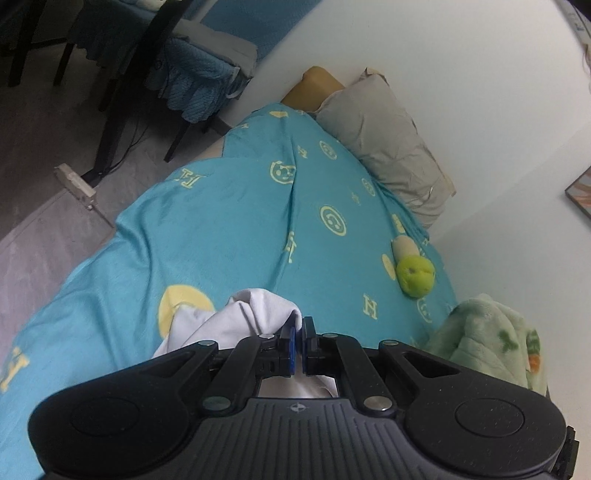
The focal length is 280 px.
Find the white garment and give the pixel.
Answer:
[255, 318]

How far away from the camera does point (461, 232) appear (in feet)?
4.43

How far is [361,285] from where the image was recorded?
530 millimetres

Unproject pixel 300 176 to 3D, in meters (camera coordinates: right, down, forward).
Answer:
(0.003, -0.182, 0.611)

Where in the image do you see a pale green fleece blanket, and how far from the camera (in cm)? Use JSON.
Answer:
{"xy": [488, 336], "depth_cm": 40.0}

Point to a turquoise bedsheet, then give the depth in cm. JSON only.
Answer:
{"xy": [229, 222], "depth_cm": 37.7}

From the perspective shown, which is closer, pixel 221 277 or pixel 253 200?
pixel 221 277

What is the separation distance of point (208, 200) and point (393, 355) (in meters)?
0.35

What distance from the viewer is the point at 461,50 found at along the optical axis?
813mm

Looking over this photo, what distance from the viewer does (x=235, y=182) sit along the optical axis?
1.436 ft

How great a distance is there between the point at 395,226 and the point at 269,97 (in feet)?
2.65

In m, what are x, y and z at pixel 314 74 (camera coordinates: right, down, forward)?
(0.060, -0.745, 0.948)

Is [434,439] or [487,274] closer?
[434,439]

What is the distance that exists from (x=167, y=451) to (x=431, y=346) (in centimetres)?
60.4

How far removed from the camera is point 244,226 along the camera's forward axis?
0.39 metres

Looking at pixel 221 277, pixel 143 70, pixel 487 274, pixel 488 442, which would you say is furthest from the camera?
pixel 487 274

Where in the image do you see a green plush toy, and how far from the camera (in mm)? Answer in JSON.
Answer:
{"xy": [416, 271], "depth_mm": 694}

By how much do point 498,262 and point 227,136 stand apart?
1.23 metres

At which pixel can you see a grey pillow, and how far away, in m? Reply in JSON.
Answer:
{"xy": [388, 140], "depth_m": 0.974}

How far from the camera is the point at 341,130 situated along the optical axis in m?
0.97

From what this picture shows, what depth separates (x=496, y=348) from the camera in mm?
374

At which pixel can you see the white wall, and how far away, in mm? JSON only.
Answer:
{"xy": [480, 74], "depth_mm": 861}

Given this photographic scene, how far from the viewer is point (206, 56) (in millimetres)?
654
